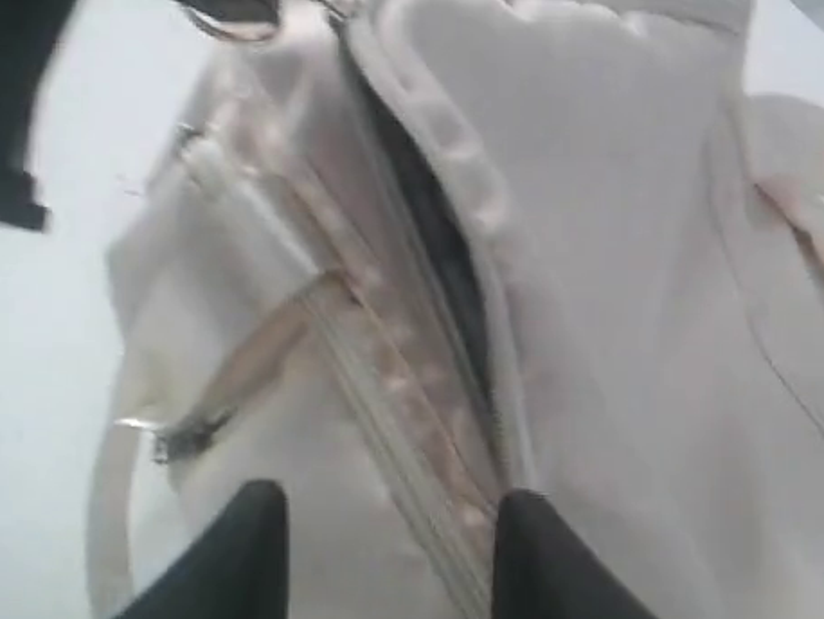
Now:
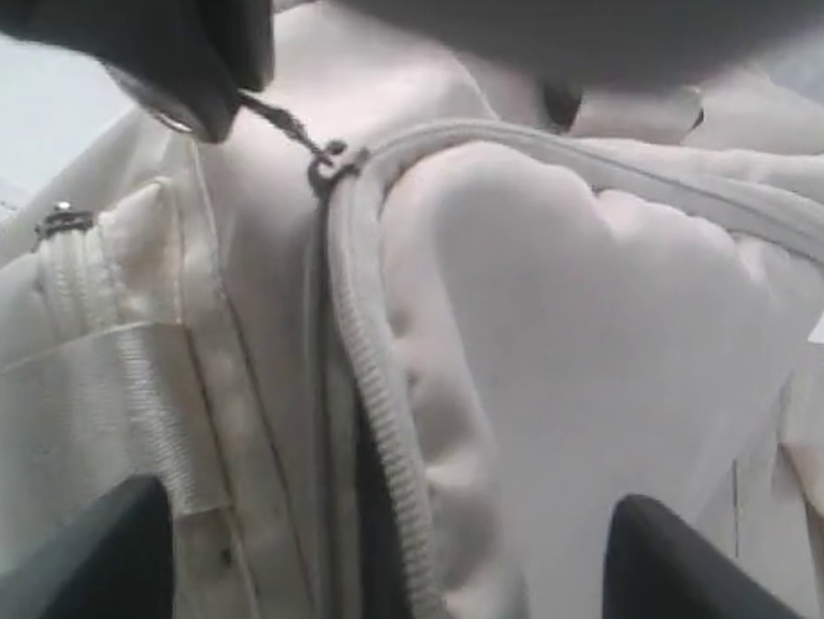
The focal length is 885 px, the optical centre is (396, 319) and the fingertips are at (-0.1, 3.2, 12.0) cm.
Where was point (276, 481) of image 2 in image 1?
[364, 245]
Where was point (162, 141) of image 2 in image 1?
[229, 72]
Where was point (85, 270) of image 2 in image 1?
[214, 157]
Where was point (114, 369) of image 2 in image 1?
[248, 208]
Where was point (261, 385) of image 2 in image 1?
[338, 197]
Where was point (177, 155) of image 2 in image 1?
[241, 78]
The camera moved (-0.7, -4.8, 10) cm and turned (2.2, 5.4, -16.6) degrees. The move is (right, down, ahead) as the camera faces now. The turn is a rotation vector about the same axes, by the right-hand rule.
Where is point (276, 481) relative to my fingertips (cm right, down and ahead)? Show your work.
In image 1: (364, 245)
Lens distortion: small
Without the rotation = (364, 245) rotated by (-2.2, -5.4, 16.6) degrees = (299, 260)
Disparity in y = 260 − 481 = -221 px
Pixels from centre = 260 − 319 = -59 px
Depth = (focal length × move down − pixels from centre × move ahead) ÷ disparity = (885 × (-4.8) − (-59) × 10) ÷ (-221) = (-4248 − (-590)) ÷ (-221) = -3658 ÷ (-221) = 16.6 cm
Right of the camera = (x − centre x) × depth ÷ focal length = (276 − 396) × 16.6 ÷ 885 = -2.3 cm
Down from the camera = (y − centre y) × depth ÷ focal length = (481 − 319) × 16.6 ÷ 885 = 3.0 cm
Offset = (right, down, depth) − fingertips = (-2.3, 3.0, 16.6) − (-0.1, 3.2, 12.0) = (-2.2, -0.2, 4.6) cm
Would the fingertips close on that exact spot? no
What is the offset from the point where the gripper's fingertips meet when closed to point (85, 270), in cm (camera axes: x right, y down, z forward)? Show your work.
In image 1: (214, 157)
Lens distortion: small
Without the rotation = (214, 157) rotated by (-2.2, -5.4, 16.6) degrees = (178, 131)
Disparity in y = 131 − 270 = -139 px
Pixels from centre = 131 − 319 = -188 px
Depth = (focal length × move down − pixels from centre × move ahead) ÷ disparity = (885 × (-4.8) − (-188) × 10) ÷ (-139) = (-4248 − (-1880)) ÷ (-139) = -2368 ÷ (-139) = 17.0 cm
Right of the camera = (x − centre x) × depth ÷ focal length = (85 − 396) × 17.0 ÷ 885 = -6.0 cm
Down from the camera = (y − centre y) × depth ÷ focal length = (270 − 319) × 17.0 ÷ 885 = -0.9 cm
Offset = (right, down, depth) − fingertips = (-6.0, -0.9, 17.0) − (-0.1, 3.2, 12.0) = (-5.9, -4.1, 5.0) cm
Would the fingertips close on that exact spot? no
